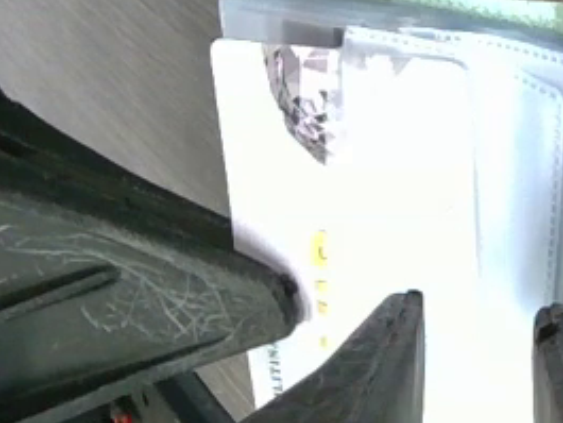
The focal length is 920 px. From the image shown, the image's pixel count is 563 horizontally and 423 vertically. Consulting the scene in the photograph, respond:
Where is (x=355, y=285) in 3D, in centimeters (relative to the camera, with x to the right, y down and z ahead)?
(1.6, 1.5, 18.5)

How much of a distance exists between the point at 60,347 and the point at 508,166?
103 mm

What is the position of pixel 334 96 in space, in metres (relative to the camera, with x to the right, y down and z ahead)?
(0.011, -0.021, 0.174)

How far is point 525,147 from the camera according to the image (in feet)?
0.47

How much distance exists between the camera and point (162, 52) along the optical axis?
10.97 inches

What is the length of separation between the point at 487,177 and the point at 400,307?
3.0 centimetres

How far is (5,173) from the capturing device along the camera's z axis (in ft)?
0.63

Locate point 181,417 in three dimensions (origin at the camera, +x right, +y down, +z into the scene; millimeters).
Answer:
(-33, 73, 342)

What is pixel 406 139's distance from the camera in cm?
16.2

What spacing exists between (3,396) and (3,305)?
2.3cm

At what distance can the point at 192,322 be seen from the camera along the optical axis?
19.2 cm

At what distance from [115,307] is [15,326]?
2.2 cm

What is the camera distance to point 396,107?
16.2 cm

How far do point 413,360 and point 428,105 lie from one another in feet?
0.16

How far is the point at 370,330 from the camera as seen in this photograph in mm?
127

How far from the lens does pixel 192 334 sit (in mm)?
193

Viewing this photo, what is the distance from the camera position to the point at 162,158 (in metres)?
0.30
